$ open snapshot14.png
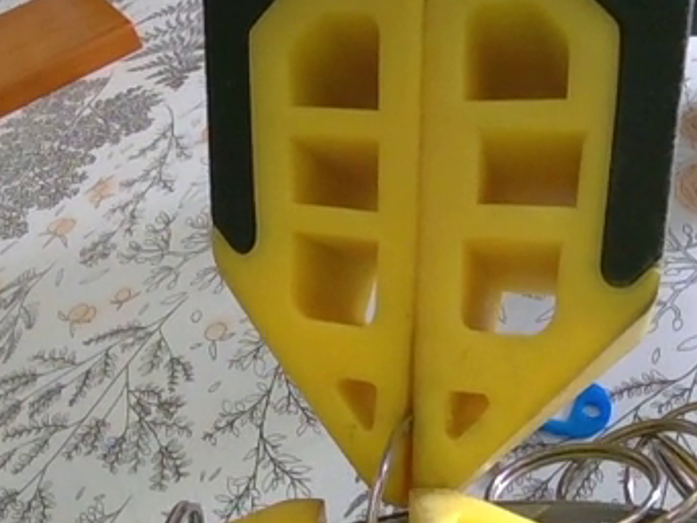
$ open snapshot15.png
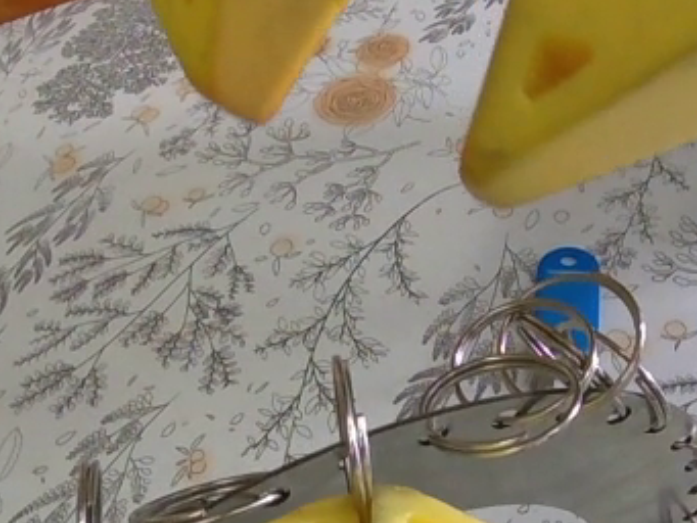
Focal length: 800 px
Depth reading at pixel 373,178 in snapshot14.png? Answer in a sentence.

It's roughly 9.3 cm from the lens.

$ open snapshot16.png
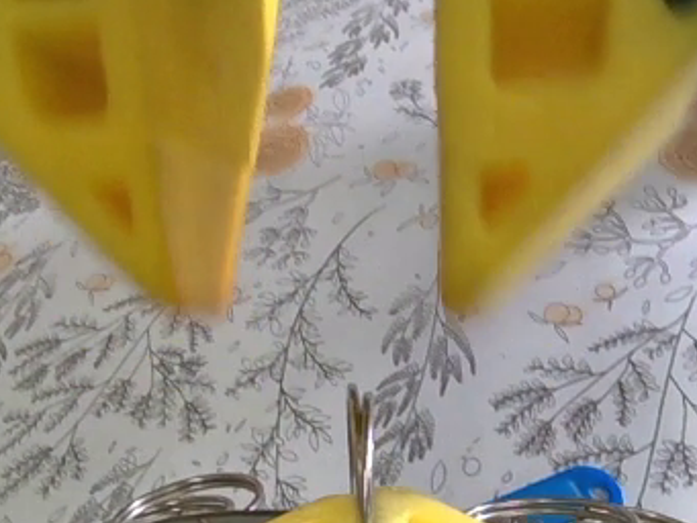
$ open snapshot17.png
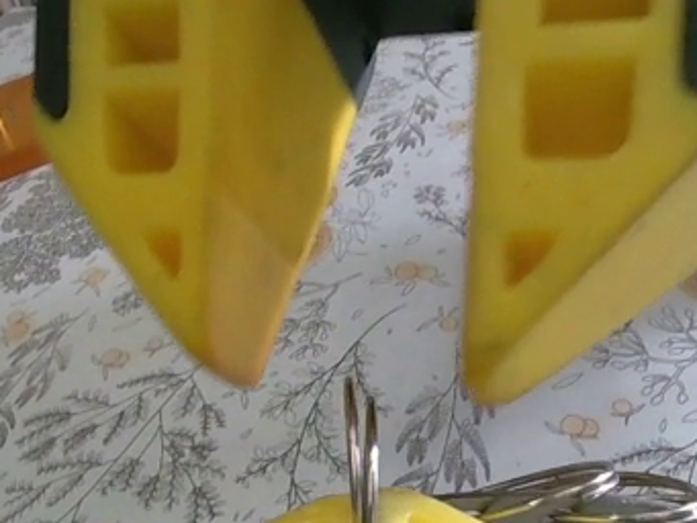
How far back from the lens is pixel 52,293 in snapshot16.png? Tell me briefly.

Maybe 36.1 cm.

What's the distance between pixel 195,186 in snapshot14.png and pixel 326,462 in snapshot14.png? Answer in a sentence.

I get 17.9 cm.

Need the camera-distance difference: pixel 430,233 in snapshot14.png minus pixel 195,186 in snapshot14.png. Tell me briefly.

Something like -30.7 cm.

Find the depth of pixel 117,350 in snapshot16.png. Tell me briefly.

About 32.8 cm.

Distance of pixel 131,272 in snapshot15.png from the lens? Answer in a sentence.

The depth is 32.5 cm.

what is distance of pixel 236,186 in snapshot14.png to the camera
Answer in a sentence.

I'd say 9.4 cm.

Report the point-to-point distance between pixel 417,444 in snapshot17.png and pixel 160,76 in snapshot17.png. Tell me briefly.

About 23.0 cm apart.

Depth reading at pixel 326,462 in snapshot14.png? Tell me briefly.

26.3 cm from the camera.

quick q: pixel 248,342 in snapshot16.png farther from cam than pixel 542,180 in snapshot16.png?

yes

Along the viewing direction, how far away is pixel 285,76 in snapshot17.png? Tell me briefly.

About 11.0 cm.

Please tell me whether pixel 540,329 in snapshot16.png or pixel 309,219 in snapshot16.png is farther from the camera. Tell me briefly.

Probably pixel 309,219 in snapshot16.png.

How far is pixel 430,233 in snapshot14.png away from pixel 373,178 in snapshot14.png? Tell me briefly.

Looks like 1.2 cm.

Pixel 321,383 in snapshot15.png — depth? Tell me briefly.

Maybe 27.6 cm.

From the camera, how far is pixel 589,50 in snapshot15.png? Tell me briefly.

6.7 cm from the camera.

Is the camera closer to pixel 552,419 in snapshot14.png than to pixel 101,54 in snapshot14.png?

yes

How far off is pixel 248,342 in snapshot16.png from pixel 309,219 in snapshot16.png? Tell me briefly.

Roughly 7.0 cm.

